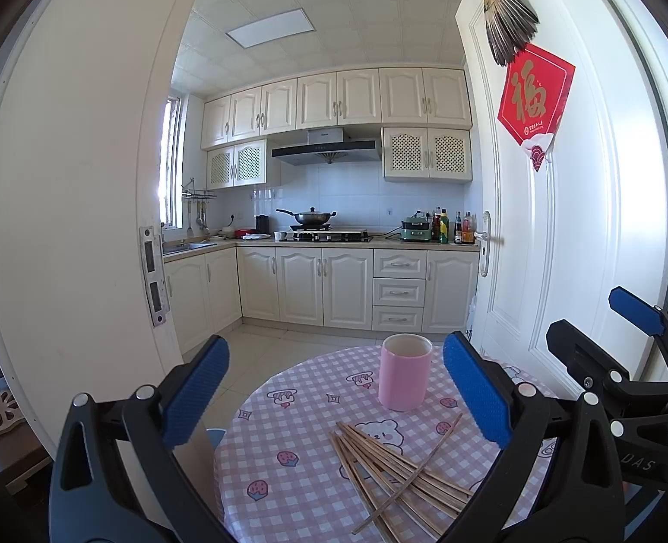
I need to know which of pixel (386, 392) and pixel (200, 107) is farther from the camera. Pixel (200, 107).
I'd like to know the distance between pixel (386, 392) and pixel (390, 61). About 2.4 m.
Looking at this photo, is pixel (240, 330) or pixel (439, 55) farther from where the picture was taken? Pixel (240, 330).
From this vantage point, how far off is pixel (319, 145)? About 2.0 m.
